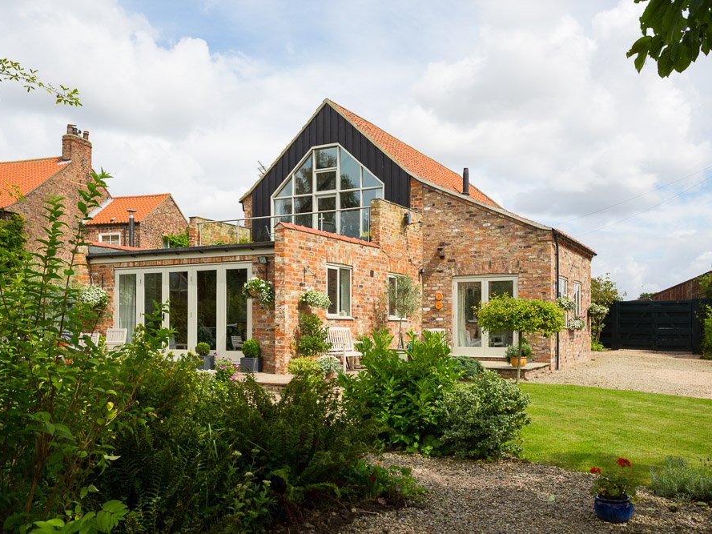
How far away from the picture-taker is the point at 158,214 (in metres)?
30.9

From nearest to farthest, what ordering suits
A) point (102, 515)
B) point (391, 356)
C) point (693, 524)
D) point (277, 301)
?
point (102, 515), point (693, 524), point (391, 356), point (277, 301)

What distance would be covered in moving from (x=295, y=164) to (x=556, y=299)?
30.1ft

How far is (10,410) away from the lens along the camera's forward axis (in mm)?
2300

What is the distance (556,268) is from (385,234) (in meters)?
4.61

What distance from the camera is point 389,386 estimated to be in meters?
6.36

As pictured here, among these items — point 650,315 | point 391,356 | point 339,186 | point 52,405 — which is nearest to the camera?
point 52,405

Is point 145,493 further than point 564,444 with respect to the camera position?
No

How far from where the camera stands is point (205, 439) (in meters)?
3.91

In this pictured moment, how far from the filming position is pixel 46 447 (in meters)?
2.40

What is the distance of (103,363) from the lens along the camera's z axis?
7.95 ft

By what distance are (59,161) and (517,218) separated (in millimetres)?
22396

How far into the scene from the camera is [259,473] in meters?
4.24

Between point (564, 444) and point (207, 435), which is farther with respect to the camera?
point (564, 444)

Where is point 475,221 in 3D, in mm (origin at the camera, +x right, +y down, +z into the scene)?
(3348, -1283, 16788)

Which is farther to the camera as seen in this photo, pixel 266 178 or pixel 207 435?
pixel 266 178

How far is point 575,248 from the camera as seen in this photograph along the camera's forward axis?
1853 cm

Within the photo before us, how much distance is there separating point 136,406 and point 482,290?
13.7 m

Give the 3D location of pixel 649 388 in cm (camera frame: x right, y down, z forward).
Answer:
(602, 249, 1232)

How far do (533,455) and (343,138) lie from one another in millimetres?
14156

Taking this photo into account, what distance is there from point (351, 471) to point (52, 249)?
3.01m

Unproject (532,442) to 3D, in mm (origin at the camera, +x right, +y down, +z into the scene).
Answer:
(2053, 2044, 6983)

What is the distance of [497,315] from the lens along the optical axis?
12.7 m
